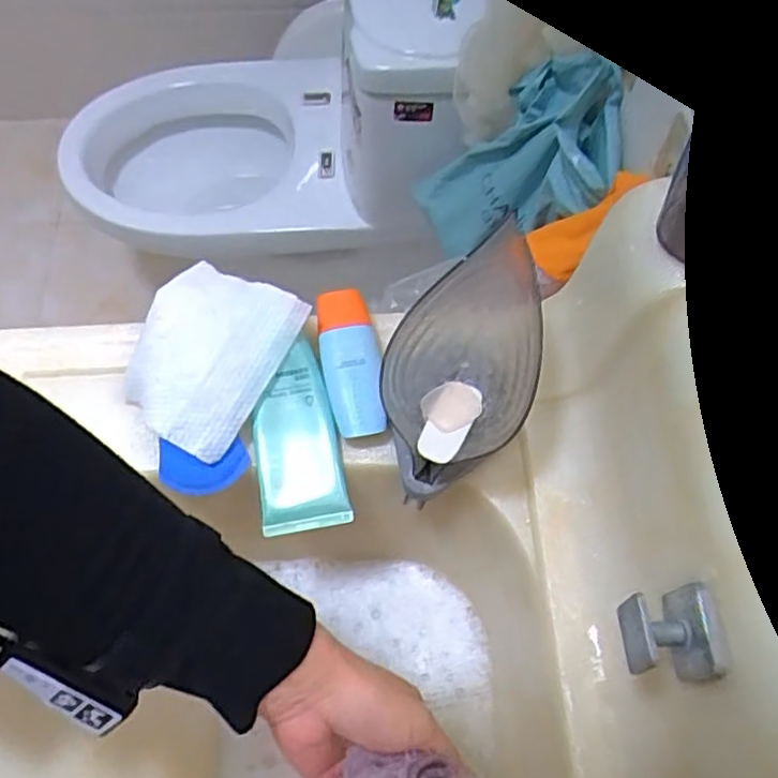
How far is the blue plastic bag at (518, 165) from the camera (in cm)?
74.6
